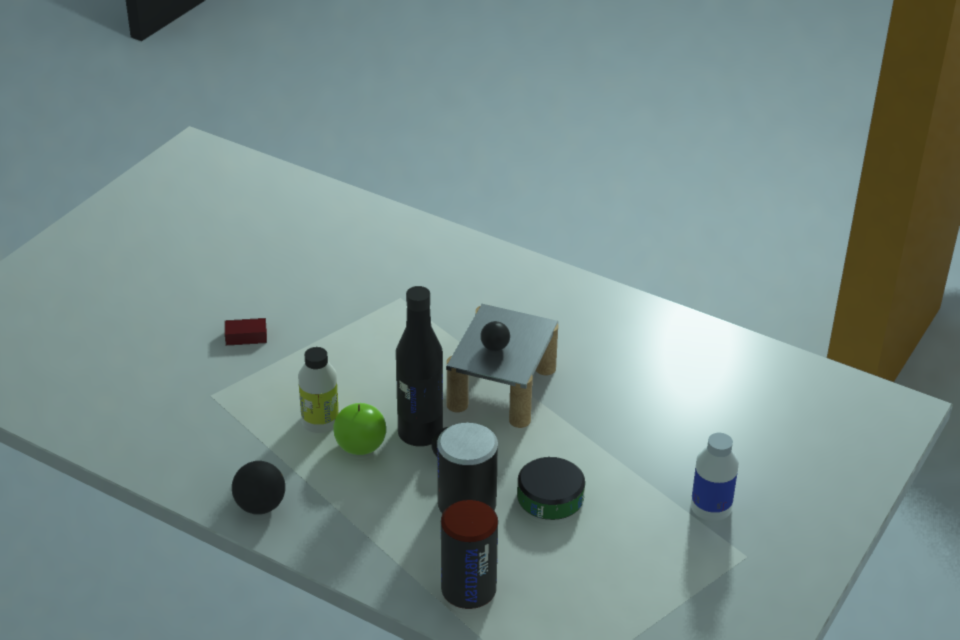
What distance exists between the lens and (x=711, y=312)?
142.15 inches

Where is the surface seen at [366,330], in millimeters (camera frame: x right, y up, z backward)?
(-161, -15, -2346)

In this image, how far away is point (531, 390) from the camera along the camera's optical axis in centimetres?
216.2

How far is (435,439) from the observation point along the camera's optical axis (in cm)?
211.9

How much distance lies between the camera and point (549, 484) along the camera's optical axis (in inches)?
81.06

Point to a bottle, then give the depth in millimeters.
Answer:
[419,373], 2081 millimeters

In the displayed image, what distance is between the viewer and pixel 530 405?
217.7 centimetres

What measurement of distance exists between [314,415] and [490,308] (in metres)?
0.289

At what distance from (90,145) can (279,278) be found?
183.1 centimetres

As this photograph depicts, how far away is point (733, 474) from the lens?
2.021 metres

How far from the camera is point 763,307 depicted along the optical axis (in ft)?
11.897

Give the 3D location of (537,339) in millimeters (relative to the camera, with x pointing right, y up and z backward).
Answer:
(77, -26, -2212)

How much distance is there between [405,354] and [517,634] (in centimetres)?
38.4

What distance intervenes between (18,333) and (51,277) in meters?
0.132

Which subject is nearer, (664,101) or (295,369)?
(295,369)

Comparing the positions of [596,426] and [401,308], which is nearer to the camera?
[596,426]

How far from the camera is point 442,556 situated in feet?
6.282

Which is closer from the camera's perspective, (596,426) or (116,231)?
(596,426)
